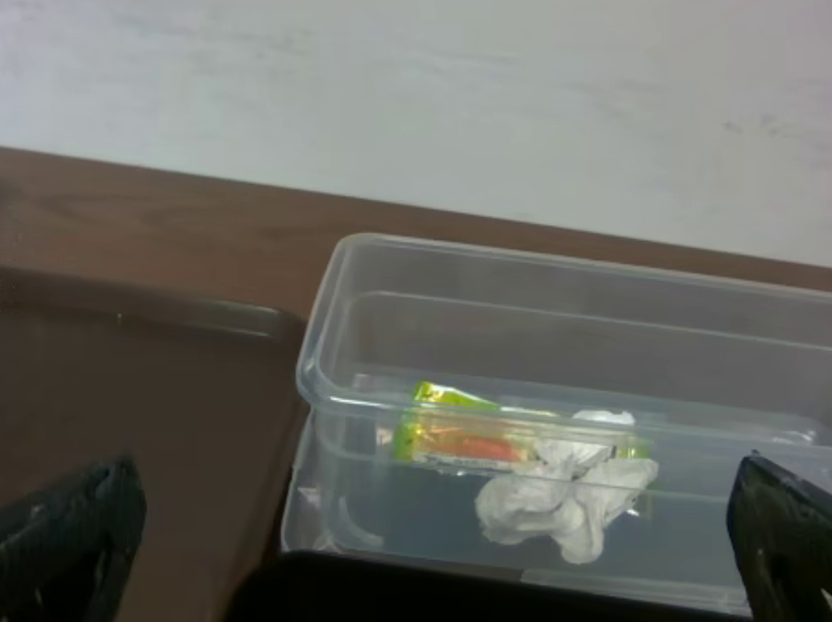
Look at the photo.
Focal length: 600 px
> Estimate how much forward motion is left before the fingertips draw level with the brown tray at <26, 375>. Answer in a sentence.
In the pointing direction, the distance still to close between the jaws and the brown tray at <26, 375> is 0.208 m.
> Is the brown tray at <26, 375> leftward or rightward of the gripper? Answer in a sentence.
The side of the gripper that the brown tray at <26, 375> is on is the left.
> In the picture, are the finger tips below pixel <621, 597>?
No.
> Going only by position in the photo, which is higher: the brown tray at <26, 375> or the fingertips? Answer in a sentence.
In the photo, the brown tray at <26, 375> appears higher than the fingertips.
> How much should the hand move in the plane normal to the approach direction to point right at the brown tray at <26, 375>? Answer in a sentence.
To line the gripper up with the brown tray at <26, 375> in its own frame, it should move 0.226 m to the left and 0.110 m down.
